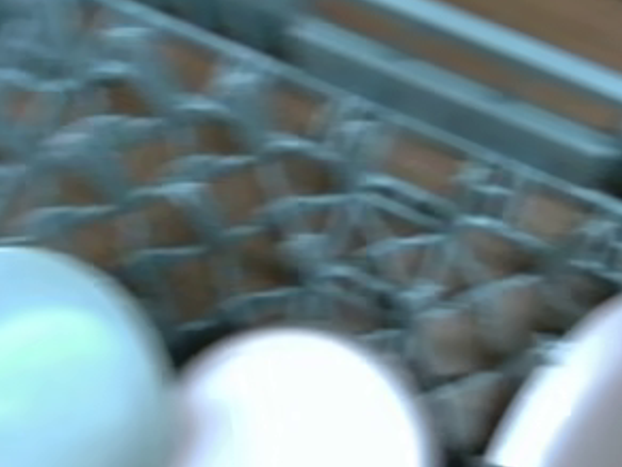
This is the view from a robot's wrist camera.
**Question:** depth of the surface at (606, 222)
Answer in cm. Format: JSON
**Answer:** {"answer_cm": 35.0}

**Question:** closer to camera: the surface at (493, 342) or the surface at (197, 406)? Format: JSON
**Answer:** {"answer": "surface at (197, 406)"}

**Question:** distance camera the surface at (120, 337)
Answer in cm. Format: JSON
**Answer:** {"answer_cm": 26.9}

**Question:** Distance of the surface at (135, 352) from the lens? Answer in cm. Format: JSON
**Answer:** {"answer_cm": 26.7}

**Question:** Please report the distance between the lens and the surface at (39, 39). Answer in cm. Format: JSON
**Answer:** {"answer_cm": 39.4}

